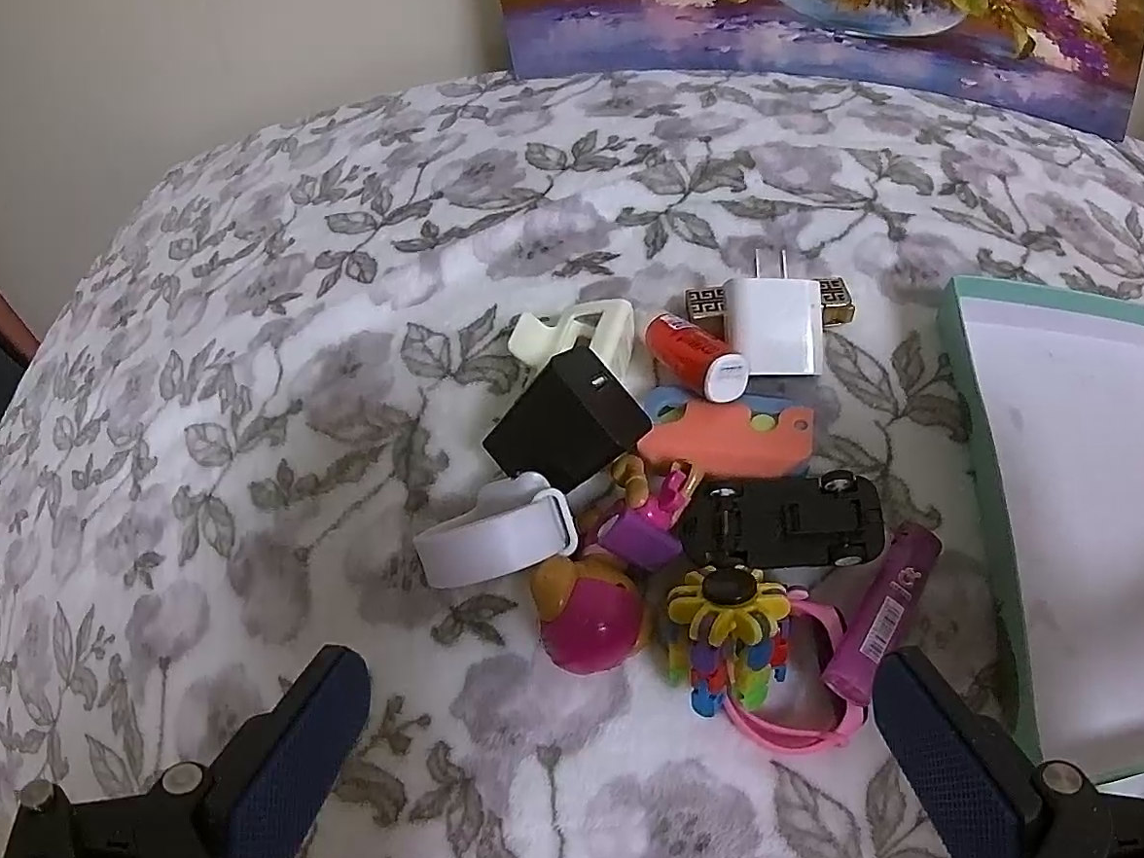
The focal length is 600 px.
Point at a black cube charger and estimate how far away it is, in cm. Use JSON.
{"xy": [566, 418], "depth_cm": 21.1}
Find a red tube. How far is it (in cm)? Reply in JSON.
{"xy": [698, 357], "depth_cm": 22.9}
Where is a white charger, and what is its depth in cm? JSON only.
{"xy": [774, 326], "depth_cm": 24.1}
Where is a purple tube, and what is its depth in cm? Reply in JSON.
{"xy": [882, 613], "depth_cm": 18.8}
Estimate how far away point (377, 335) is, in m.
0.31
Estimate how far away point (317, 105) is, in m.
0.51
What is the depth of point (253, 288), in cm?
35.5
